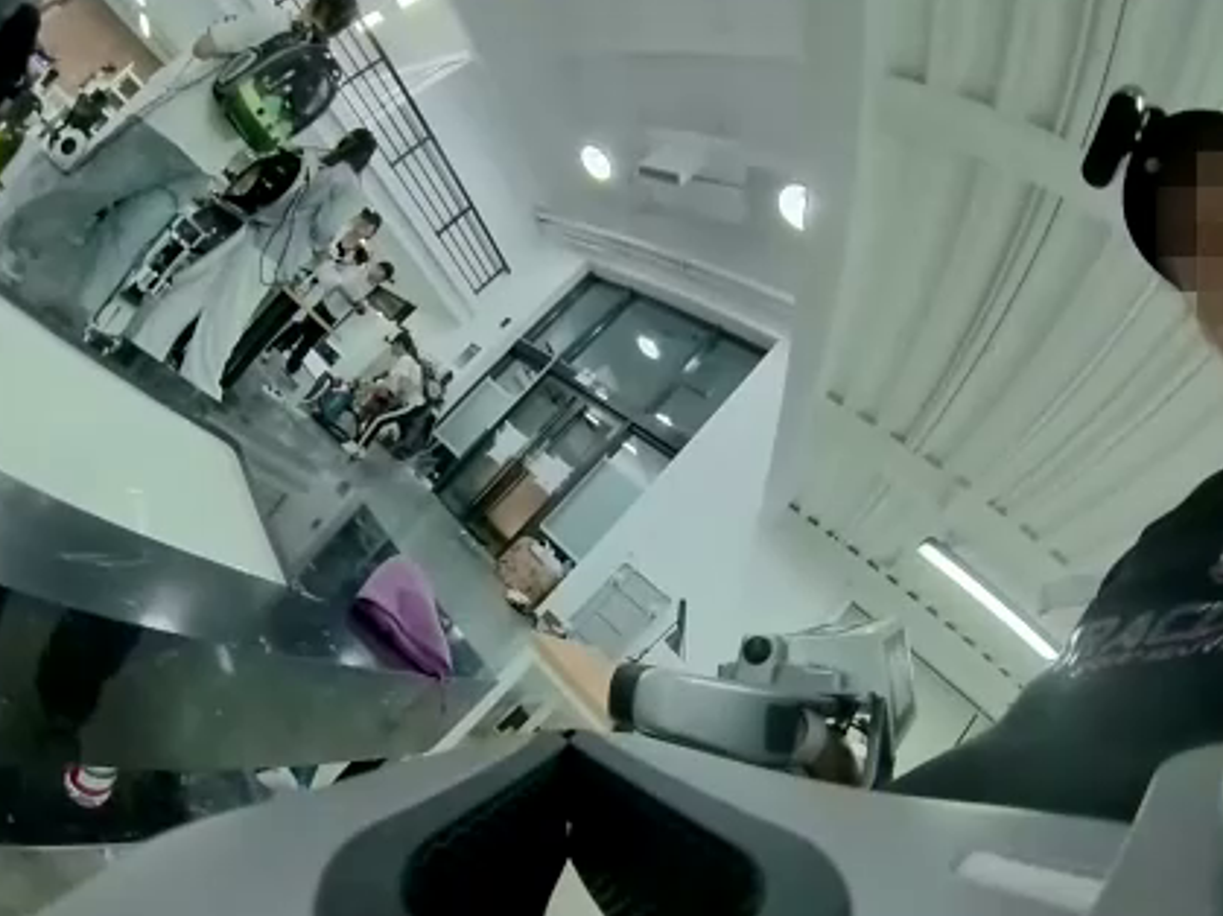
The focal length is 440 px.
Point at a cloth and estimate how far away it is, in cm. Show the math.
Location: (404, 619)
Opposite edges: (368, 576), (451, 659)
Apparent span = √((451 - 368)² + (659 - 576)²) = 117 px
True span ≈ 12.5 cm
Depth = focal length · true span / apparent span = 440 · 12.5 / 117 = 47.0 cm
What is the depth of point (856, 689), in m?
0.180
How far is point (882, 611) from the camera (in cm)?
361.1
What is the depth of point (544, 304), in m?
6.050
